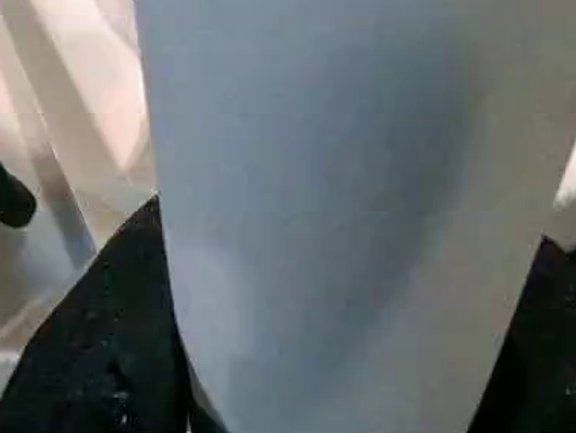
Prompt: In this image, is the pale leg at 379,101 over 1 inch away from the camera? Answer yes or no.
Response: yes

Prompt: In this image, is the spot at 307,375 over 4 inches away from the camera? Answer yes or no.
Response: no

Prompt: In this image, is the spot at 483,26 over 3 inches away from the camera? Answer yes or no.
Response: no

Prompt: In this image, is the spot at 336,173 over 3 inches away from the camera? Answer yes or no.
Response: no

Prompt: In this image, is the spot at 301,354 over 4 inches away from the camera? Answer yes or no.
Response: no

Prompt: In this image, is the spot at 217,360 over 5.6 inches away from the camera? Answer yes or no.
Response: no

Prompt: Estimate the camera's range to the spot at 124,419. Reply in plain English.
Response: From the lens, the spot at 124,419 is about 2.6 inches away.

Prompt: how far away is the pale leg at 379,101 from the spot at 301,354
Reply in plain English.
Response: The distance from the spot at 301,354 to the pale leg at 379,101 is 1.1 inches.

